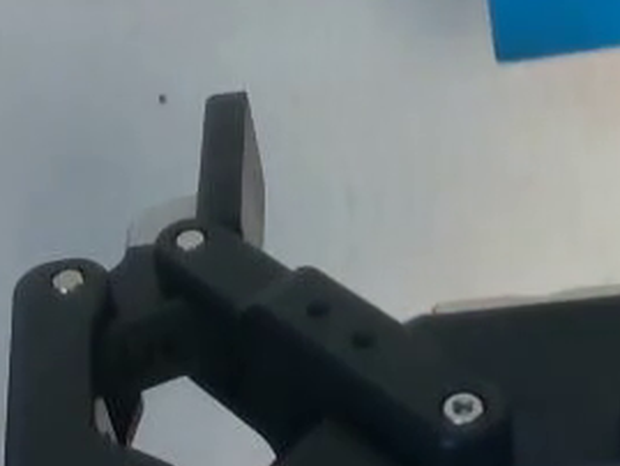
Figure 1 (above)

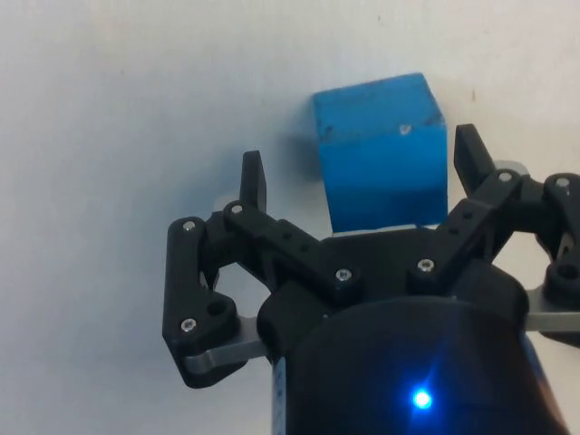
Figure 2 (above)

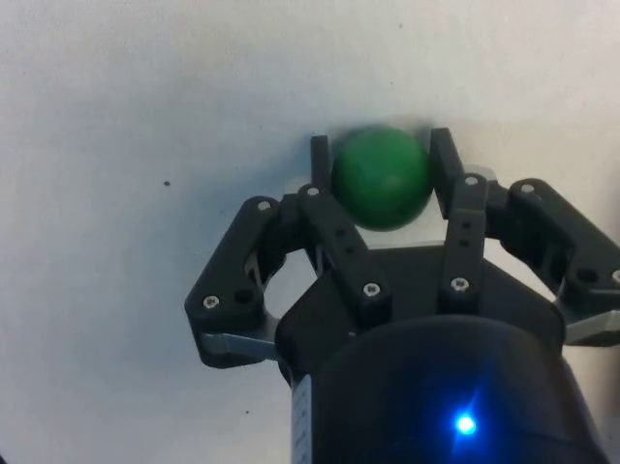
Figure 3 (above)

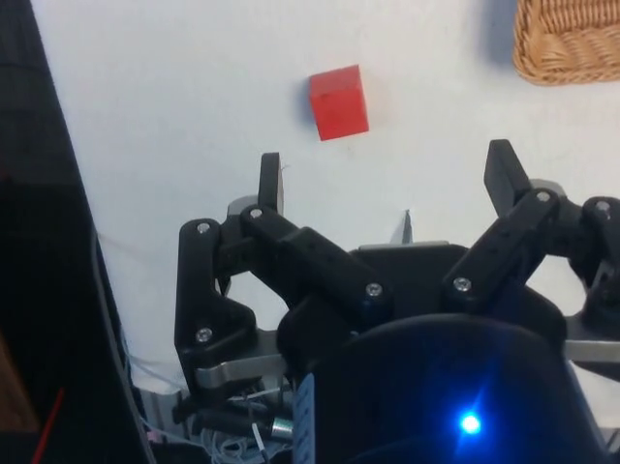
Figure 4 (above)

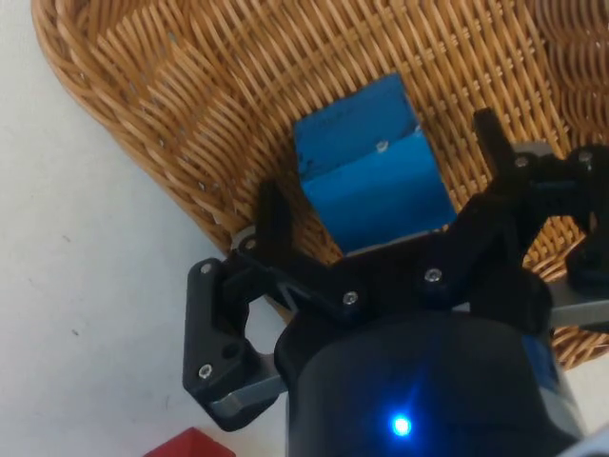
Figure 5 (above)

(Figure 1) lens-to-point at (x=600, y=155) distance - 0.375 m
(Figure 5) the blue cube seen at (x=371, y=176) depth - 0.220 m
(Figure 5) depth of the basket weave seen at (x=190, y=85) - 0.231 m
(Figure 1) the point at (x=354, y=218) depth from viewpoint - 0.391 m
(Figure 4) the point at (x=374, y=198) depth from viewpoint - 0.691 m
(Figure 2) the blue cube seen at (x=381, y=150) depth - 0.216 m
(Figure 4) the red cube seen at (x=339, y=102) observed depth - 0.560 m
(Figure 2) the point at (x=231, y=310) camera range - 0.147 m
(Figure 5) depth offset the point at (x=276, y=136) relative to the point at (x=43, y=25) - 0.083 m
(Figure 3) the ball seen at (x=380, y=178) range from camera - 0.233 m
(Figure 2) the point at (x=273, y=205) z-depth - 0.293 m
